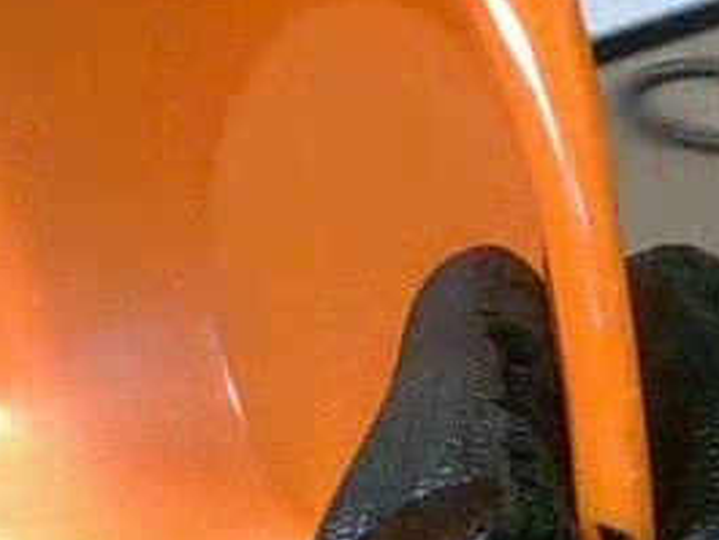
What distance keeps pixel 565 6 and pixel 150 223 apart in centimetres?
14.1

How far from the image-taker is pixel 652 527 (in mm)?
63

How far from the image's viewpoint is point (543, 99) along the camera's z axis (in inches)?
2.44

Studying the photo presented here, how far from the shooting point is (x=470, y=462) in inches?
2.55

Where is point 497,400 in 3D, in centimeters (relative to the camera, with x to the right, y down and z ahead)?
(0.9, 0.8, 6.9)

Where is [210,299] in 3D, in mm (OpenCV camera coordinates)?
(-25, 5, 194)

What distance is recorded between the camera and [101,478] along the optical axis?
0.664 ft

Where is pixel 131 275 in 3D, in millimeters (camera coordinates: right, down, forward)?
(-40, 1, 201)

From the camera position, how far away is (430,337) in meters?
0.078

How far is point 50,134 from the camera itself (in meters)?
0.195

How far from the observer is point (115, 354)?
0.671 feet

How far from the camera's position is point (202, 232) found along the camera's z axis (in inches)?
7.49

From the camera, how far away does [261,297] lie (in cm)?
18.1
